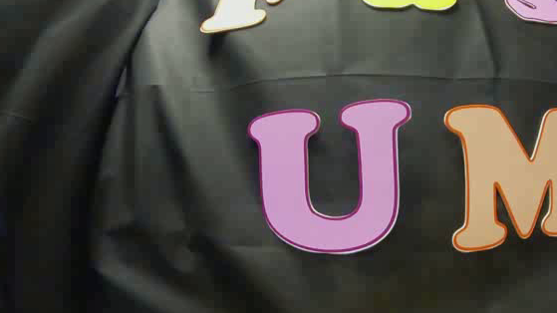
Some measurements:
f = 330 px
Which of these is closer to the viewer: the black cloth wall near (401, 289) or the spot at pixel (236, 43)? the black cloth wall near (401, 289)
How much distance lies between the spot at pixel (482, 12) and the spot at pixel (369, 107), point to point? 40.6cm
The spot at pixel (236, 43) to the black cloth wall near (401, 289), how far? 72.7cm
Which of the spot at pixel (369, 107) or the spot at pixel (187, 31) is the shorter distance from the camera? the spot at pixel (369, 107)
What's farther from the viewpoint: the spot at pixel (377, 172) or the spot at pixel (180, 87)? the spot at pixel (180, 87)
